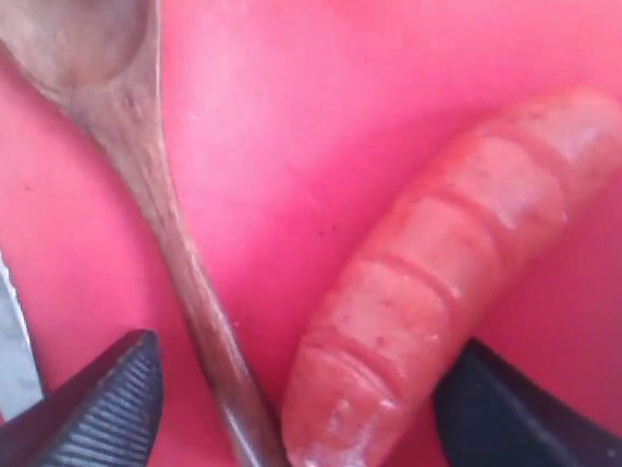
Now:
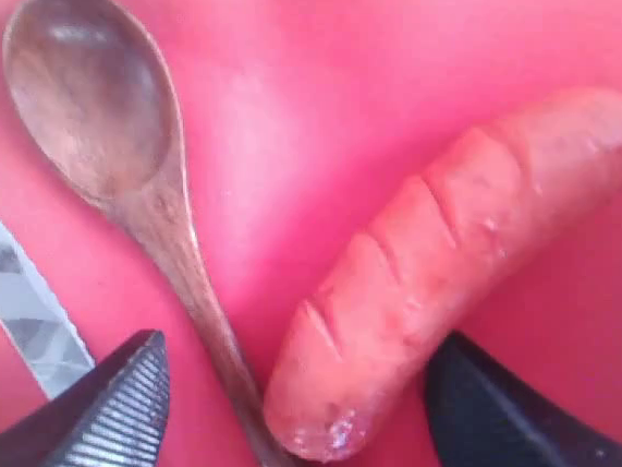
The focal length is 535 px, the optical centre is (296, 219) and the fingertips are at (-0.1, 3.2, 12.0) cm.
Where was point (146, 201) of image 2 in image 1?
[111, 98]
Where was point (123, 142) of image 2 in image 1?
[89, 31]
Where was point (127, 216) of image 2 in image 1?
[88, 113]
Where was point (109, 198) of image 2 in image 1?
[67, 90]
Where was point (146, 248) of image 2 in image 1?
[107, 150]
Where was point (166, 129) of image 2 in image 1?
[141, 20]
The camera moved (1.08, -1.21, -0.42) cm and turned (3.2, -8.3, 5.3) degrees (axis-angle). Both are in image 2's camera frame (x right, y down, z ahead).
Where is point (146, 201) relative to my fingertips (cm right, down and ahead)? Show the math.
Same point in image 1: (111, 98)
Lens distortion: small
Without the rotation = (111, 98) rotated by (-3.2, 8.3, -5.3) degrees = (187, 146)
Shift in y = 146 - 201 = -55 px
Pixels from centre = 146 - 219 = -73 px
Depth = (focal length * move down - pixels from centre * move ahead) / shift = (535 * (-1.21) - (-73) * (-0.42)) / (-55) = (-647.35 - 30.66) / (-55) = -678.01 / (-55) = 12.3 cm
Right of the camera = (x - centre x) * depth / focal length = (146 - 296) * 12.3 / 535 = -3.4 cm
Down from the camera = (y - centre y) * depth / focal length = (201 - 219) * 12.3 / 535 = -0.4 cm
Offset = (right, down, depth) - fingertips = (-3.4, -0.4, 12.3) - (-0.1, 3.2, 12.0) = (-3.3, -3.6, 0.3) cm
Would the fingertips close on that exact spot? no
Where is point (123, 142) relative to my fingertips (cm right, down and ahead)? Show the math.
Same point in image 1: (89, 31)
Lens distortion: small
Without the rotation = (89, 31) rotated by (-3.2, 8.3, -5.3) degrees = (163, 87)
Shift in y = 87 - 142 = -55 px
Pixels from centre = 87 - 219 = -132 px
Depth = (focal length * move down - pixels from centre * move ahead) / shift = (535 * (-1.21) - (-132) * (-0.42)) / (-55) = (-647.35 - 55.44) / (-55) = -702.79 / (-55) = 12.8 cm
Right of the camera = (x - centre x) * depth / focal length = (123 - 296) * 12.8 / 535 = -4.1 cm
Down from the camera = (y - centre y) * depth / focal length = (142 - 219) * 12.8 / 535 = -1.8 cm
Offset = (right, down, depth) - fingertips = (-4.1, -1.8, 12.8) - (-0.1, 3.2, 12.0) = (-4.0, -5.0, 0.8) cm
Would the fingertips close on that exact spot? no
